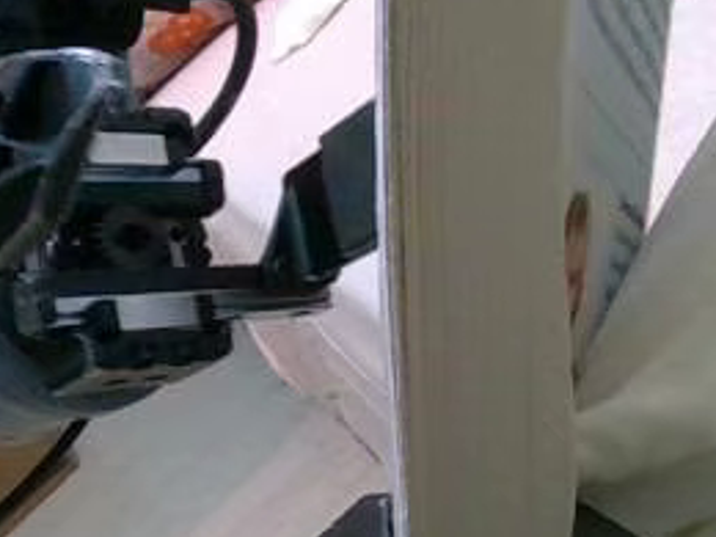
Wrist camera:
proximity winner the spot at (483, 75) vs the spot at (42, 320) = The spot at (483, 75)
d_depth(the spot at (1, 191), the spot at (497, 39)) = 6.0 inches
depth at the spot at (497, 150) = 2.8 inches
